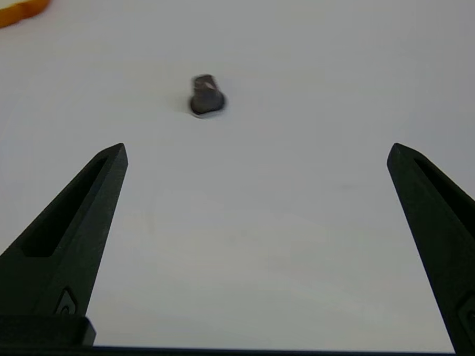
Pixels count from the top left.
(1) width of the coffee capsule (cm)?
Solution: 2.7
